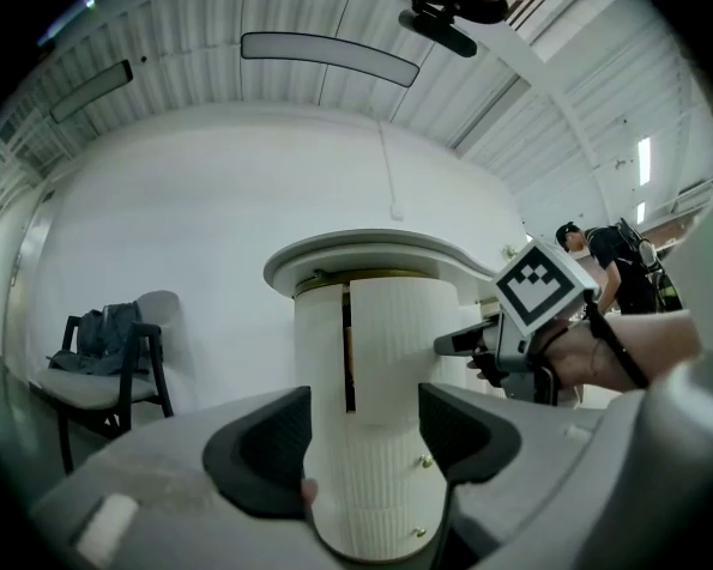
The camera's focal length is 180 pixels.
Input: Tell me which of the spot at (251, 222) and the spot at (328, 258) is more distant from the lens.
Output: the spot at (251, 222)
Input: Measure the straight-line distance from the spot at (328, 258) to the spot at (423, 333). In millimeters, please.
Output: 186 mm
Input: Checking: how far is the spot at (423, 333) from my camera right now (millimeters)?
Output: 265 mm
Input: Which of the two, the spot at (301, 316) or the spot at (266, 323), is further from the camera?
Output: the spot at (266, 323)
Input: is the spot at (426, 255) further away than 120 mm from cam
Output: yes
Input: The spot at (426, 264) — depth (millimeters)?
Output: 300 mm
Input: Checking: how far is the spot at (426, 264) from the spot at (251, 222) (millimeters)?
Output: 828 mm
